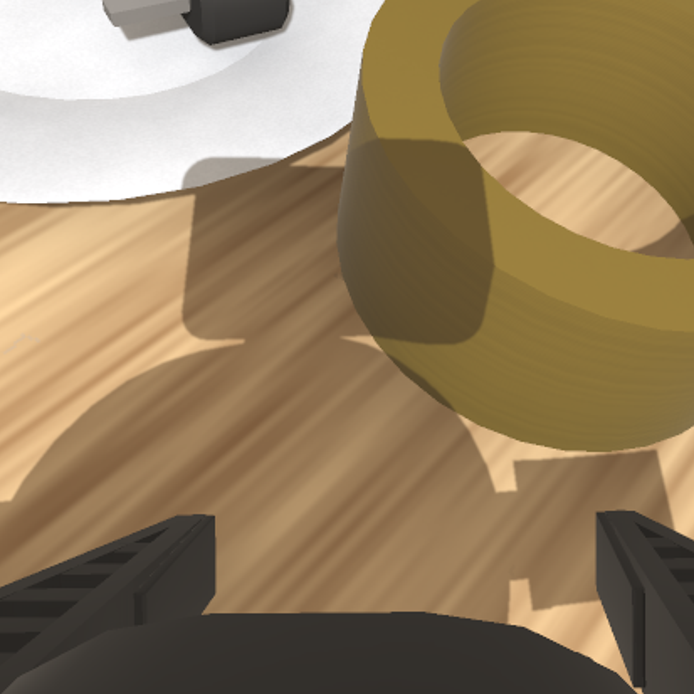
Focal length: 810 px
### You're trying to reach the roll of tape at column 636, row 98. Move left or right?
Right.

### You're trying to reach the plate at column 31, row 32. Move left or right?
Left.

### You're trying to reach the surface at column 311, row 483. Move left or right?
Left.

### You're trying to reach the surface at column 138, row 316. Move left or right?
Left.

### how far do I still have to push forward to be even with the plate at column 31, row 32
64 mm.

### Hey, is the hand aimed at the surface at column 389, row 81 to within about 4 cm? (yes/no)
No.

